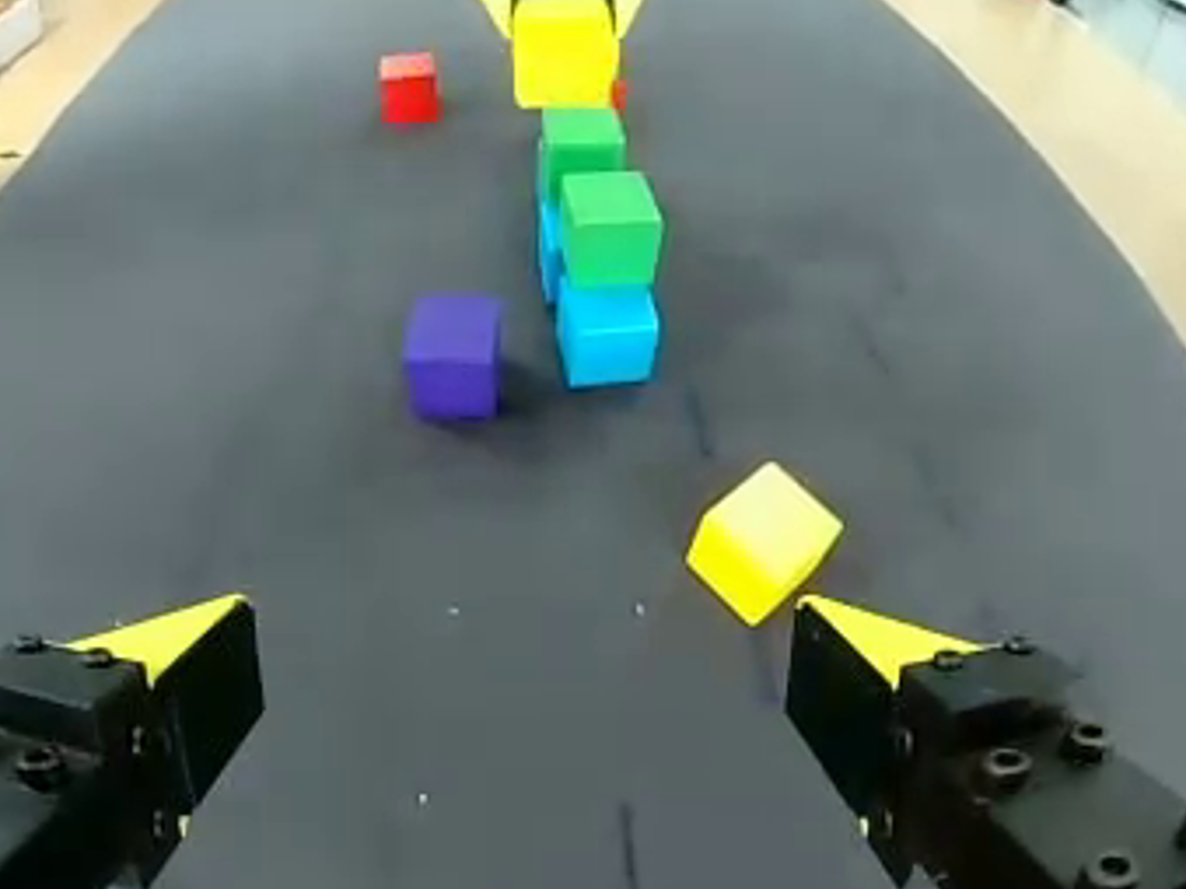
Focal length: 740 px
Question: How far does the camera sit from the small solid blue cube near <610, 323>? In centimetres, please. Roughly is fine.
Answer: around 25 cm

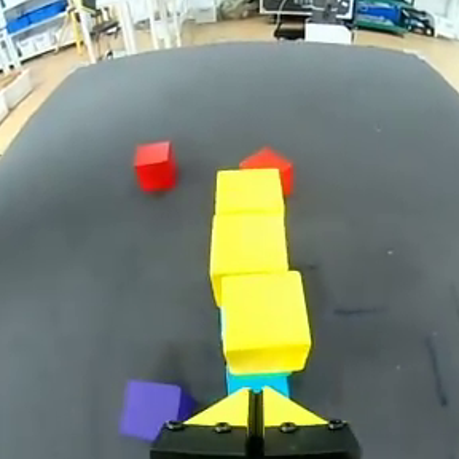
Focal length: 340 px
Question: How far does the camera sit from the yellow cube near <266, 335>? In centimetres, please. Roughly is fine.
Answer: around 11 cm

